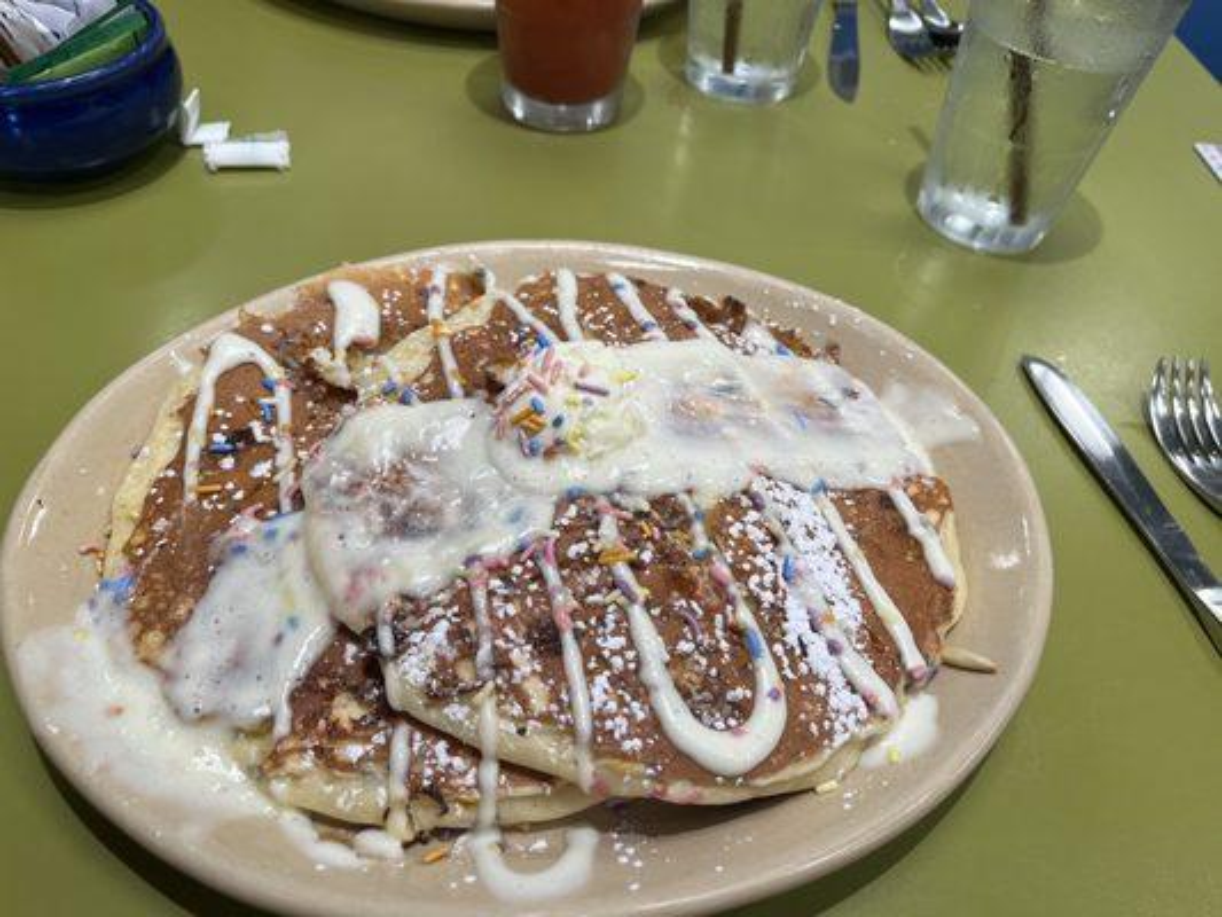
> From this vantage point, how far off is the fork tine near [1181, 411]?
496 millimetres
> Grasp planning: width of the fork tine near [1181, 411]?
4 millimetres
